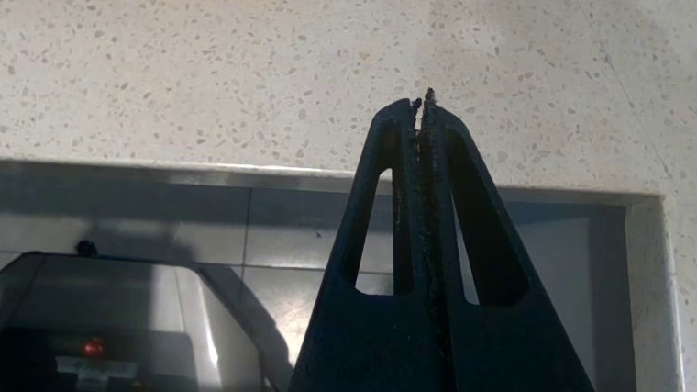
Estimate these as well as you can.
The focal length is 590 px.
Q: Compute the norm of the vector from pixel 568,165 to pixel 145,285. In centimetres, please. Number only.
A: 73.5
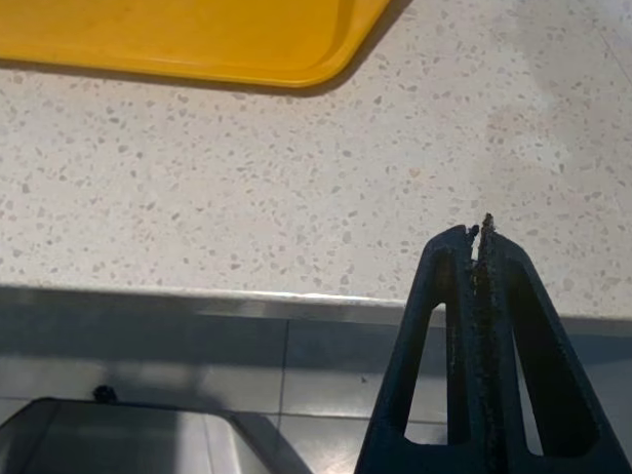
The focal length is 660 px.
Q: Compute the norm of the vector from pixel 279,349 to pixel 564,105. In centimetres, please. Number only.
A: 91.8
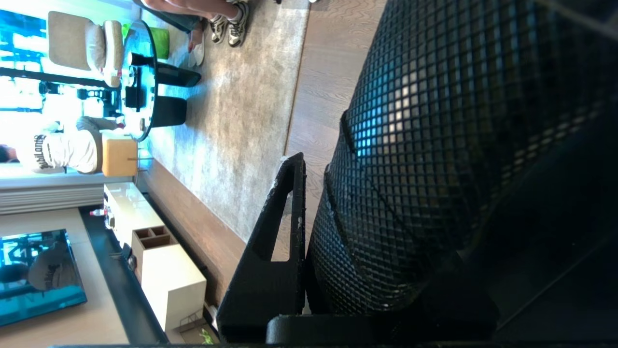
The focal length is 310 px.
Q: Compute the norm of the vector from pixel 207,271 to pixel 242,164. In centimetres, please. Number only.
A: 114.6
